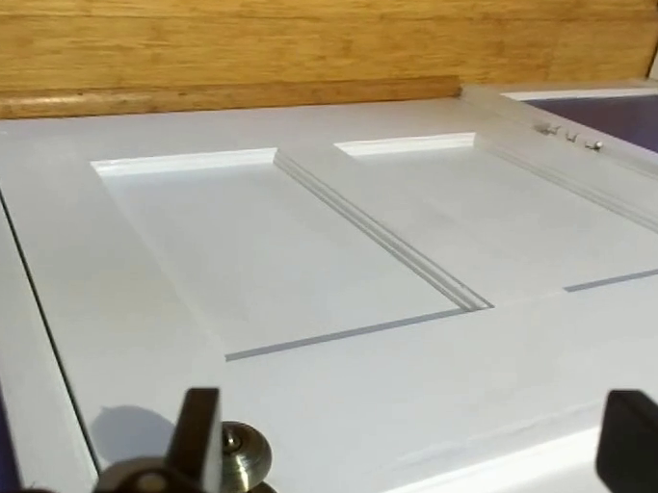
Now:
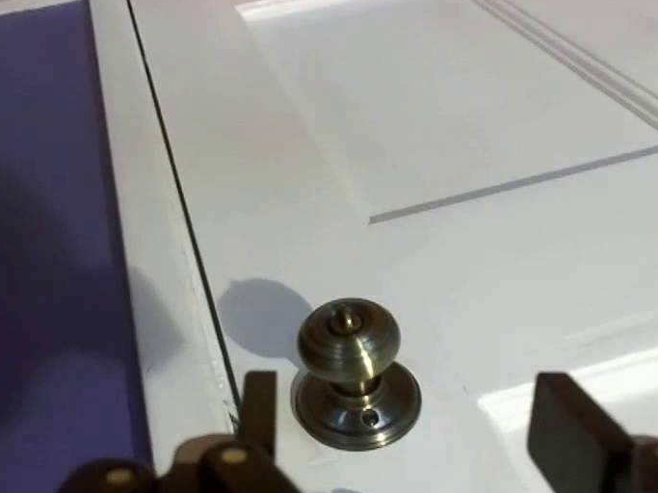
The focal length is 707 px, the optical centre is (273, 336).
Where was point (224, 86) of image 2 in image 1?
[84, 231]
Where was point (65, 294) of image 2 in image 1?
out of view
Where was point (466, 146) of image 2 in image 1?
[303, 300]
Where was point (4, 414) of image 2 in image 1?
out of view
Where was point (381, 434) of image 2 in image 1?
out of view
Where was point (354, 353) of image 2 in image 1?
[233, 469]
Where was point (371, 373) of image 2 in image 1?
[246, 487]
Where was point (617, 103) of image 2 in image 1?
[417, 274]
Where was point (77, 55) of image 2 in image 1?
out of view
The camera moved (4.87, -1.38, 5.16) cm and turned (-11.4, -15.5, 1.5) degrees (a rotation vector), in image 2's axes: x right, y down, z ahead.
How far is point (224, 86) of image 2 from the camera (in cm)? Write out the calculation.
In image 1: (84, 231)
Lens distortion: small
With the camera's turn undone = (84, 231) rotated by (11.4, 15.5, -1.5) degrees = (271, 89)
Disparity in x = 271 − 224 = 47 px
Pixels from centre = 271 − 273 = -2 px
Depth = (focal length × move right − pixels from centre × move ahead) / disparity = (707 × 4.87 − (-2) × 5.16) / 47 = (3443.09 − (-10.32)) / 47 = 3453.41 / 47 = 73.5 cm
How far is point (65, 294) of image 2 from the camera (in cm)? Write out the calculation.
In image 1: out of view, so can't triangulate
Estimated depth ≈ 50.4 cm
